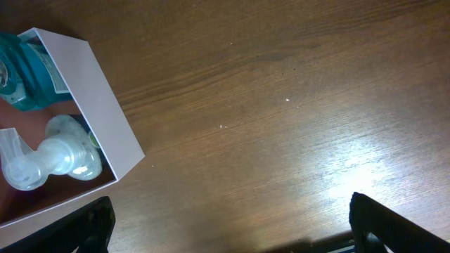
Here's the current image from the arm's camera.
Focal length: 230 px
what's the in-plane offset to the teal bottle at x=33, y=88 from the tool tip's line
Left 18.9 cm, up 1.2 cm.
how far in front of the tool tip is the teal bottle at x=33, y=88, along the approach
14.6 cm.
